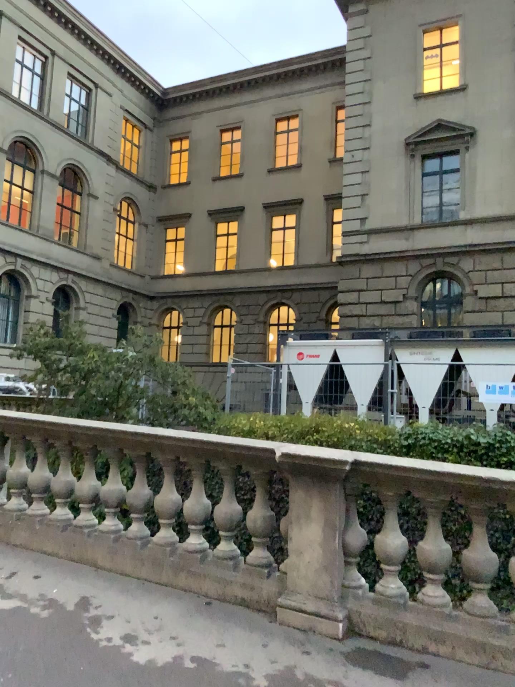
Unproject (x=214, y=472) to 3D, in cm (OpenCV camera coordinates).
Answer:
(-30, 97, 409)

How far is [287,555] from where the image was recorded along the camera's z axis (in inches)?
143

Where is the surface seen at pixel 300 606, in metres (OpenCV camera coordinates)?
(0.27, 1.64, 3.48)

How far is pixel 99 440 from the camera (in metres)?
4.47

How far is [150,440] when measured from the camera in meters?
4.22

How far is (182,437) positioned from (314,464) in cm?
105

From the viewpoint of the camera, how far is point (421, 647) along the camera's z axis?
3250mm

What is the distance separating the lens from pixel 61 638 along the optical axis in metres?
3.11

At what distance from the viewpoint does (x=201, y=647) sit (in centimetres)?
314

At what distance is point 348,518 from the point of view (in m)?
3.59

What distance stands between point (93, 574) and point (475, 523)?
2603mm

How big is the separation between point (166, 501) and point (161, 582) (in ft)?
1.77

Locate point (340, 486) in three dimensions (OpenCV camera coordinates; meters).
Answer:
(0.53, 0.94, 3.58)

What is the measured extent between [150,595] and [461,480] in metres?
2.12

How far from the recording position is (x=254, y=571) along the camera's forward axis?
381cm

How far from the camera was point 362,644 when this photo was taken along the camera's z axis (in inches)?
130
